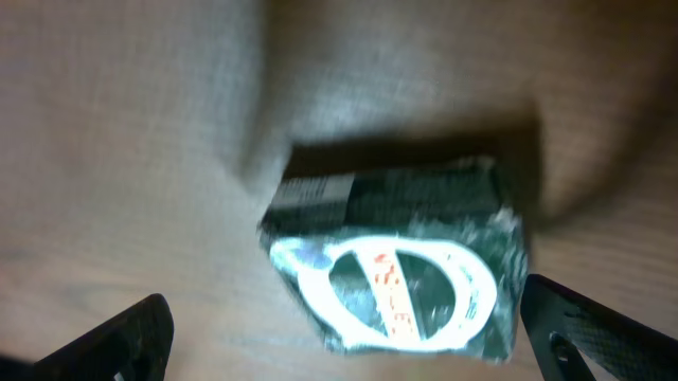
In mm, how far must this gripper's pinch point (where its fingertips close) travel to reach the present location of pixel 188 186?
65

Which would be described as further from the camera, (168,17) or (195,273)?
(195,273)

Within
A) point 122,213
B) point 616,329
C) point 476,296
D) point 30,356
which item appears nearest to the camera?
point 616,329

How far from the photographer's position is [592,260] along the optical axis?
10.5 centimetres

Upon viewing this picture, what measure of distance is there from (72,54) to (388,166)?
0.297ft

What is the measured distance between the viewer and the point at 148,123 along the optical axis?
102mm

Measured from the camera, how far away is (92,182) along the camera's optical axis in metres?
0.124

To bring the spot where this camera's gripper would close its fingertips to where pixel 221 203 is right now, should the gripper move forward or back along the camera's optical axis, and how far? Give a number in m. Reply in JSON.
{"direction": "forward", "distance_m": 0.024}

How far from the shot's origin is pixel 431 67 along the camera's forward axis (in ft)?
0.251

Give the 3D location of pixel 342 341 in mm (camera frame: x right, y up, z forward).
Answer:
(2, -47, 105)

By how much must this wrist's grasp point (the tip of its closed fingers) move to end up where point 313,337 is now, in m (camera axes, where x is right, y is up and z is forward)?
(-0.011, -0.039, 0.075)

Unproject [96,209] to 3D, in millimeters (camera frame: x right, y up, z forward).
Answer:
(-94, -8, 135)

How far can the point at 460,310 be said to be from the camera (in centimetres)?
8.8

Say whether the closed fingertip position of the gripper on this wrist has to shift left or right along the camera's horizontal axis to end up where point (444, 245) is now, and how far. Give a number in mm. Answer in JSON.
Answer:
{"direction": "right", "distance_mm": 25}

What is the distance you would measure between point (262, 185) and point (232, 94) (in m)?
0.031

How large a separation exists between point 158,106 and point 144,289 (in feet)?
0.373

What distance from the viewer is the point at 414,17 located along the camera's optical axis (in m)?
0.071

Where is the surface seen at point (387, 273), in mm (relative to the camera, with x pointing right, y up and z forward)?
(13, -21, 86)

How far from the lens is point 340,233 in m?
0.082

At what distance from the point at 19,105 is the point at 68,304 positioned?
0.145 m

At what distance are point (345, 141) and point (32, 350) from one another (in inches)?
13.22

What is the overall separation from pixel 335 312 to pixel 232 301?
0.083m

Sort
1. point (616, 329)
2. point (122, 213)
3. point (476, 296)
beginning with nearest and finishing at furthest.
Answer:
point (616, 329), point (476, 296), point (122, 213)

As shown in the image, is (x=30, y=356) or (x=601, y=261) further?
(x=30, y=356)

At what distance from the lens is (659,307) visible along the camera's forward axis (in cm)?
11.2

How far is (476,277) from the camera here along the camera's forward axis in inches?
3.22
